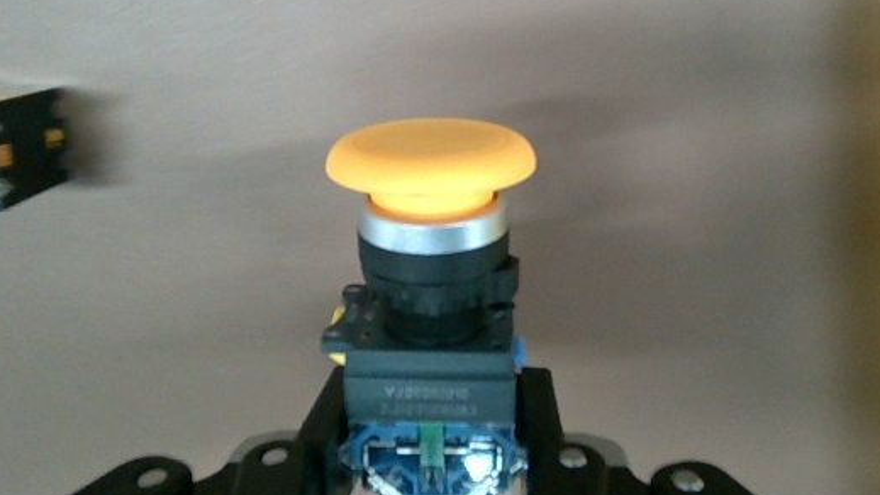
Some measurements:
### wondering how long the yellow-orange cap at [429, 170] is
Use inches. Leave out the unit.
1.5

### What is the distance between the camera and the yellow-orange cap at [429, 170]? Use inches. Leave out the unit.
4.6

